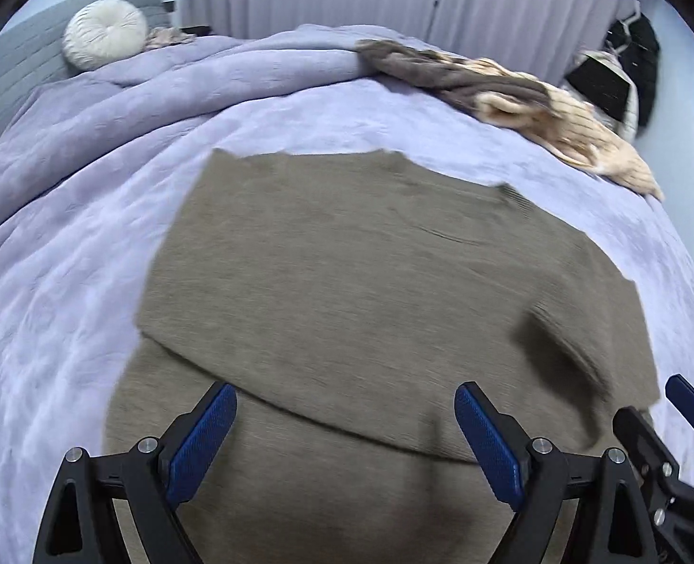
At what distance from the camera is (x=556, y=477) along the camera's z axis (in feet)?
0.16

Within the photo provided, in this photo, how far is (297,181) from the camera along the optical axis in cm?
24.3

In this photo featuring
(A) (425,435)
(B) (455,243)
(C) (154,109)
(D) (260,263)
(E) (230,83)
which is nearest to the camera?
(A) (425,435)

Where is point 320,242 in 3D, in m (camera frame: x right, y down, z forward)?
(-0.018, -0.028, 0.203)

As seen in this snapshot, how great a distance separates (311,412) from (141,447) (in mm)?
86

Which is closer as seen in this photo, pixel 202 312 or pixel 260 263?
pixel 202 312

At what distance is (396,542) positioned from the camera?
0.332 feet

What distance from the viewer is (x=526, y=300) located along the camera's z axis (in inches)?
7.51

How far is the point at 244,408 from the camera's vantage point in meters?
0.14

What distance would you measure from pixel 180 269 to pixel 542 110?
58.0cm

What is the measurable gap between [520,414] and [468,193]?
21.9cm

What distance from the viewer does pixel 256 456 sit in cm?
12.1

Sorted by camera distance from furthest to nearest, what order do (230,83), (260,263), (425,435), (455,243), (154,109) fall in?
1. (230,83)
2. (154,109)
3. (455,243)
4. (260,263)
5. (425,435)

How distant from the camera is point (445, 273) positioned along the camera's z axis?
0.20 meters

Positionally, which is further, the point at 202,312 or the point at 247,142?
the point at 247,142

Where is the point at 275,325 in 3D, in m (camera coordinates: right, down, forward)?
(-0.038, 0.023, 0.154)

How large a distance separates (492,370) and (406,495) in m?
0.09

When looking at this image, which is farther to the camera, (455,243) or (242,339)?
(455,243)

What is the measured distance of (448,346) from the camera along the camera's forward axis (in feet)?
0.53

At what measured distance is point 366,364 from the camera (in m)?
0.15

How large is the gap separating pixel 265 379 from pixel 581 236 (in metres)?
0.34

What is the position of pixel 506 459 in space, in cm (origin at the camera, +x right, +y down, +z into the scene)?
(4.6, 5.0, 6.4)

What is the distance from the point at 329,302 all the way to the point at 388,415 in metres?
0.07
